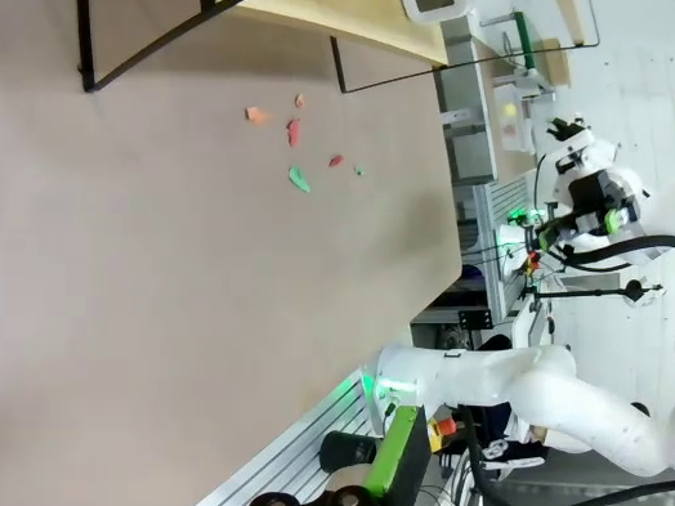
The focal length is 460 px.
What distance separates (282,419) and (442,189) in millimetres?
626

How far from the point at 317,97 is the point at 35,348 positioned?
52.7cm

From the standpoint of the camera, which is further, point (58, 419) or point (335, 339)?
point (335, 339)

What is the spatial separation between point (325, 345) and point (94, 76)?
465mm

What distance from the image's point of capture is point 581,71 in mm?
2191

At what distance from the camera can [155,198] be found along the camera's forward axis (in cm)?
41.7

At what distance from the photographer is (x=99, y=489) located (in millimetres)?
303

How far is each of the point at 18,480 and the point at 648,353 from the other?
2.941 meters

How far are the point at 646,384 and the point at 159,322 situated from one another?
9.518 feet

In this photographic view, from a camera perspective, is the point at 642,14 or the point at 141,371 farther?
the point at 642,14

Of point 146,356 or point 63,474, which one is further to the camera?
point 146,356

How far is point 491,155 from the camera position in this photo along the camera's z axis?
64.12 inches

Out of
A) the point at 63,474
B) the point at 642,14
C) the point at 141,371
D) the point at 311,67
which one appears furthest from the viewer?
the point at 642,14

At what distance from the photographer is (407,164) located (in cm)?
85.0

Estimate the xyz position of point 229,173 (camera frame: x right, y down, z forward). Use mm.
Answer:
(-124, -93, 521)

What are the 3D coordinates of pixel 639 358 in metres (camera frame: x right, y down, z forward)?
(1.803, 0.597, 2.320)

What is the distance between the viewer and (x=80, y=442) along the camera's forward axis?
0.298 meters

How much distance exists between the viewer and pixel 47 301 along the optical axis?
295mm

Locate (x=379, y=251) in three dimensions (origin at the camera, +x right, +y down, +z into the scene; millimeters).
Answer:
(69, -3, 771)

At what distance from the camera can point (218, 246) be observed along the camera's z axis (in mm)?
493

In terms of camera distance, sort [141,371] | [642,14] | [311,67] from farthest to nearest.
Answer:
[642,14], [311,67], [141,371]

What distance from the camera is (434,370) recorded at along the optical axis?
32.26 inches

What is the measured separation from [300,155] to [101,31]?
33.7cm
